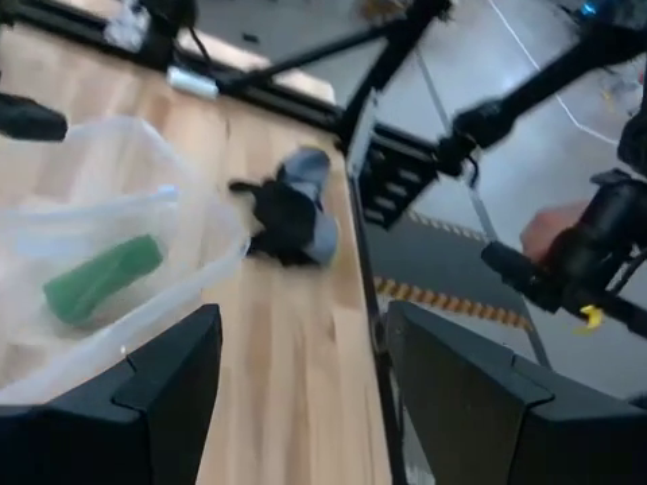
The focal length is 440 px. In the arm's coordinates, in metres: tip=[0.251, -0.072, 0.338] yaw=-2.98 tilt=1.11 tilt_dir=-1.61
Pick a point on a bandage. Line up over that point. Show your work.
Bandage: at (105, 275)
Going straight down, the gripper lands: below the picture
Offset right in the picture ≈ -0.068 m
Offset up in the picture ≈ 0.212 m
Picture right, in the arm's axes = (cos(yaw), sin(yaw)) = (cos(-2.98), sin(-2.98)) = (-0.987, -0.161)
Picture up, in the arm's axes = (-sin(yaw), cos(yaw)) = (0.161, -0.987)
Move = offset right * picture right + offset up * picture up = -0.068 * (-0.987, -0.161) + 0.212 * (0.161, -0.987) = (0.101, -0.198) m
Goal = tip + move = (0.251, -0.072) + (0.101, -0.198) = (0.352, -0.270) m
Length of the move = sqrt(0.101^2 + (-0.198)^2) = 0.222 m
Lined up to begin with (within 0.02 m)? 0.222 >= 0.02, so no
